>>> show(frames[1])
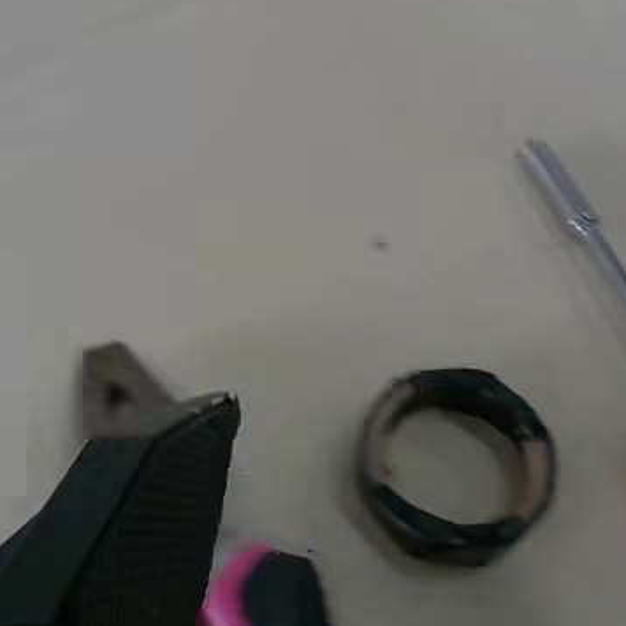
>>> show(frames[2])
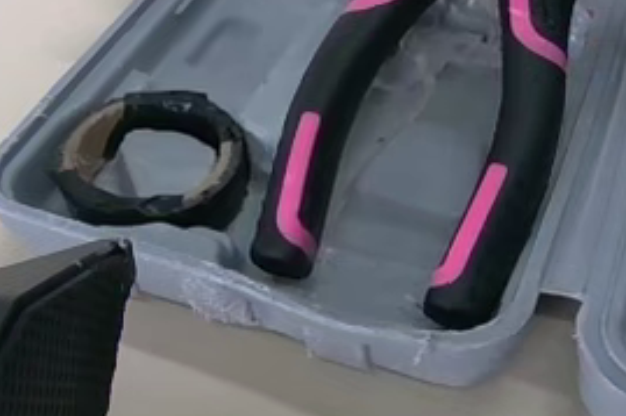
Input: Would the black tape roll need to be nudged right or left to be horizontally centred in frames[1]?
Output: left
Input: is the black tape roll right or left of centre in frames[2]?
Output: left
